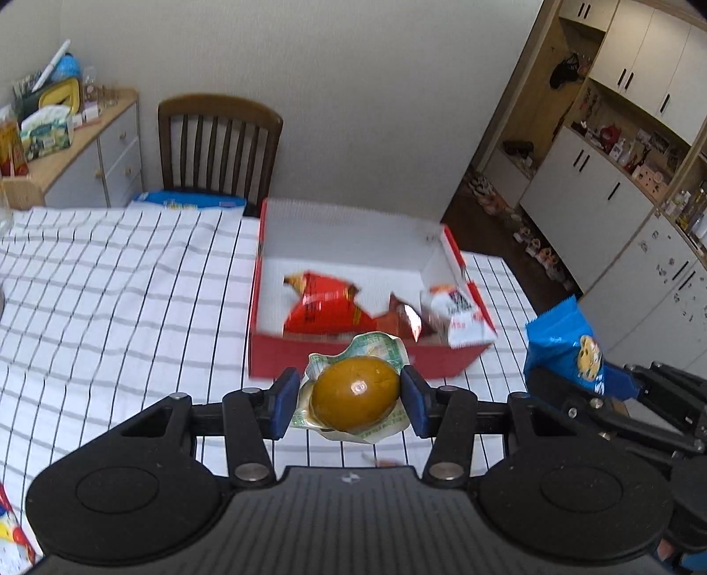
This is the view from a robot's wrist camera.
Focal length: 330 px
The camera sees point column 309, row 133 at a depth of 1.059 m.
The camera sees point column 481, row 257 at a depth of 0.660 m.
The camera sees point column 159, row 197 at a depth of 0.963 m.
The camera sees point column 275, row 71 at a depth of 0.862 m.
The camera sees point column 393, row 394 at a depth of 0.131 m.
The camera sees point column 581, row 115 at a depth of 1.798 m.
